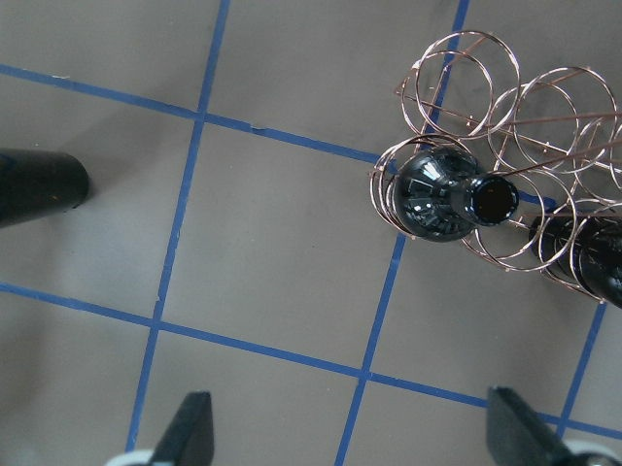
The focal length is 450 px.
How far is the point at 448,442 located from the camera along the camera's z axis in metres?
0.521

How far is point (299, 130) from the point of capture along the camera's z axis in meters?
0.483

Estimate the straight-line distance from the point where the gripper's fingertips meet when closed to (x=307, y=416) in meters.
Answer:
0.393

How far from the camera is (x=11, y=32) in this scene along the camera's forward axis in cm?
47.6

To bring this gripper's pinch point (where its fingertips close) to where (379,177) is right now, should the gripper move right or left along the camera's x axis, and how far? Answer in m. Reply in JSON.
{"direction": "right", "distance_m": 0.051}

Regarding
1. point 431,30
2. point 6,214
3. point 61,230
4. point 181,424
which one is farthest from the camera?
point 61,230

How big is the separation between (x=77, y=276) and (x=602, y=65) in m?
0.616

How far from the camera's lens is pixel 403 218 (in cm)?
33.6

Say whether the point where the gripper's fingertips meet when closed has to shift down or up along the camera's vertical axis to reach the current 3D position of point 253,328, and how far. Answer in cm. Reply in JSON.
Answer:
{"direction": "down", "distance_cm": 5.2}

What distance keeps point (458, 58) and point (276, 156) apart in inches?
8.56

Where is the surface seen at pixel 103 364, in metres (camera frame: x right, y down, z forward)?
(-0.246, 0.155, 0.517)

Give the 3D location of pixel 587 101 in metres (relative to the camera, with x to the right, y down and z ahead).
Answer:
(0.288, -0.137, 0.476)

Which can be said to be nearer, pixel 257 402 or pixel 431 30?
pixel 431 30

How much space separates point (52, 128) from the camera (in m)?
0.488

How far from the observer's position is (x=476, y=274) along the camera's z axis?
49.8 cm

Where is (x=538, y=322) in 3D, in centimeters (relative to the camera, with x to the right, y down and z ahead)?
(24.9, 10.4, 50.3)

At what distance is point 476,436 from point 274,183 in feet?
1.226

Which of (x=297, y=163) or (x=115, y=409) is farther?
(x=115, y=409)

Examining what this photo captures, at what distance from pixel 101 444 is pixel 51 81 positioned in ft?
1.372

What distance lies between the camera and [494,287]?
19.68 inches

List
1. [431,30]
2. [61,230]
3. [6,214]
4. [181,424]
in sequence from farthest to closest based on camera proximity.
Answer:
[61,230]
[431,30]
[6,214]
[181,424]

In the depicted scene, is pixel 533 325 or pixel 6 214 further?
pixel 533 325

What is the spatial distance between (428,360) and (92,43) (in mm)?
505

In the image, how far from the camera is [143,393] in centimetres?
52.0

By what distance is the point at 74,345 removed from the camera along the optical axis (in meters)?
0.515

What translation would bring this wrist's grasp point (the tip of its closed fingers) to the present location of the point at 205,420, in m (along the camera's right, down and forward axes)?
(-0.044, -0.002, -0.024)

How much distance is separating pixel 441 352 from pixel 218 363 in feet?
0.837
